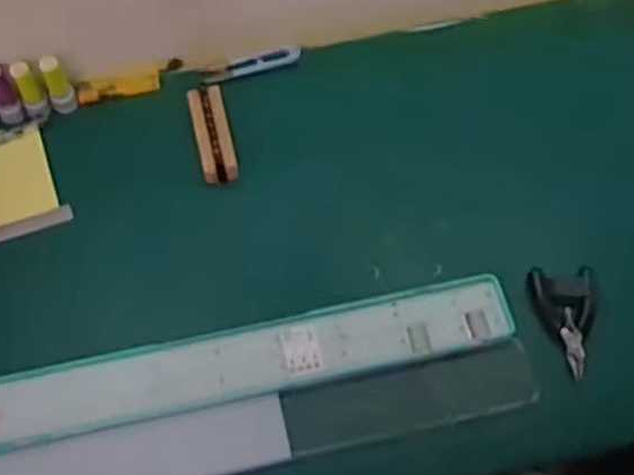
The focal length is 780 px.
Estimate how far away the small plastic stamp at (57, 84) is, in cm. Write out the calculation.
Endpoints: (49, 55), (68, 113)
Real size: about 5.7 cm
Size in the image = sqrt((68 - 49)^2 + (113 - 55)^2) = 61 px
Depth = focal length * real size / size in the image = 780 * 5.7 / 61 = 72.9 cm
